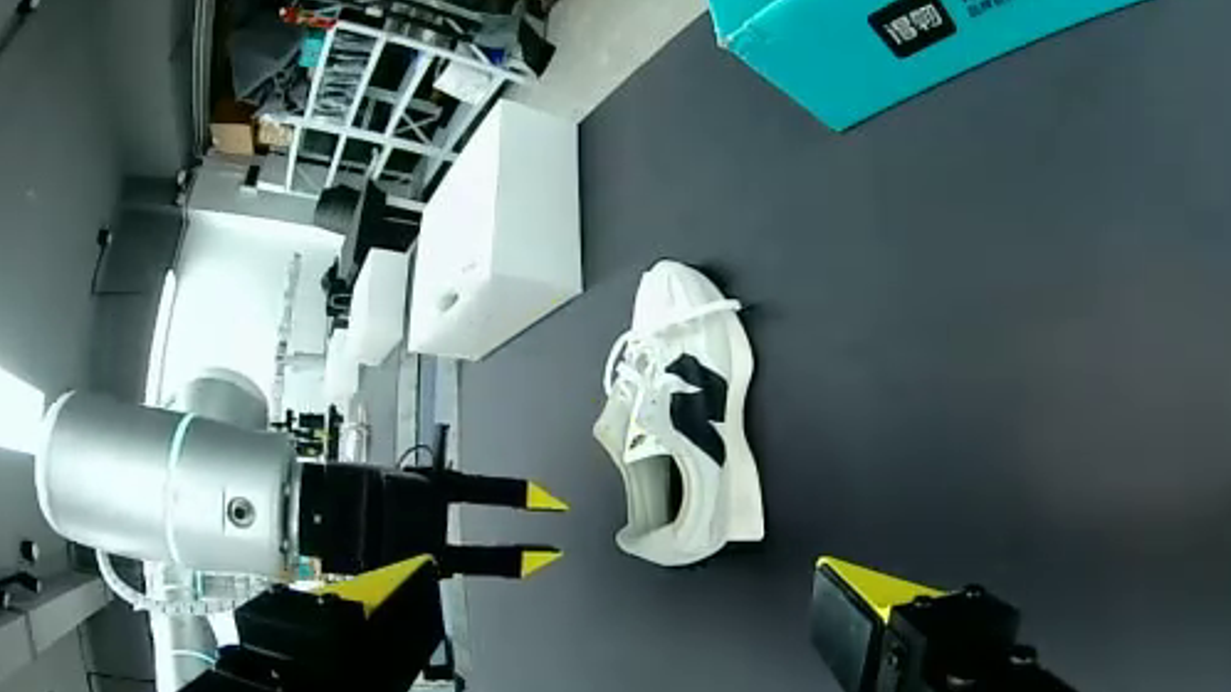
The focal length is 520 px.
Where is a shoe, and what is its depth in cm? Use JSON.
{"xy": [676, 376], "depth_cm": 44.3}
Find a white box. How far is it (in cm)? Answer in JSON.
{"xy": [500, 226], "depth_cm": 63.3}
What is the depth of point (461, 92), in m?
3.16
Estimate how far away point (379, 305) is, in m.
1.58
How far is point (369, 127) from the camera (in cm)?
373.1
